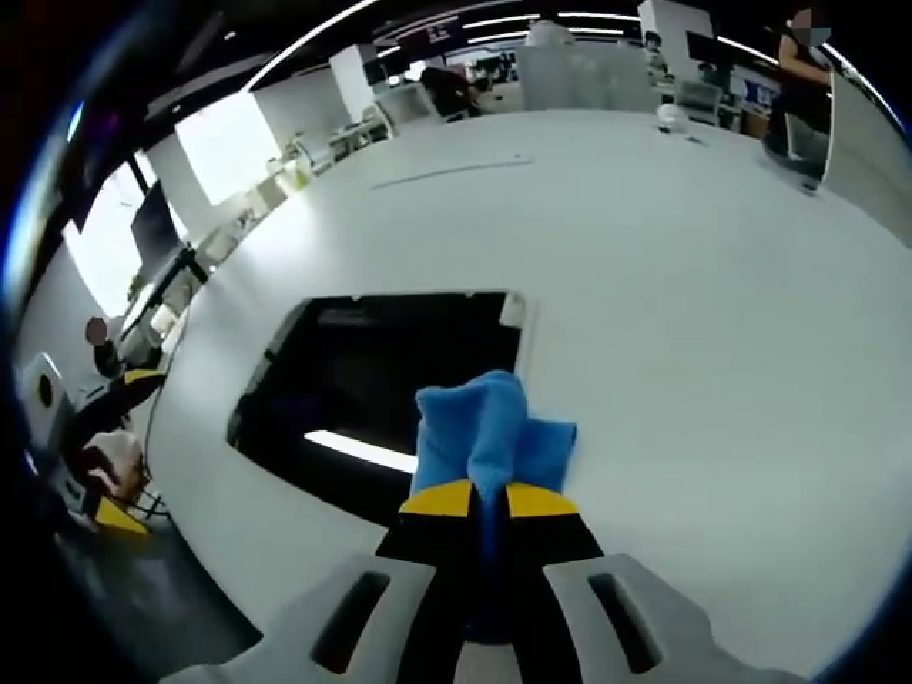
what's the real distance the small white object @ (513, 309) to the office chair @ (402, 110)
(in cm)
225.1
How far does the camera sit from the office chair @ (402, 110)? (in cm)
160.1
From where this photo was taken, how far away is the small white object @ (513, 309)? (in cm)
19.1
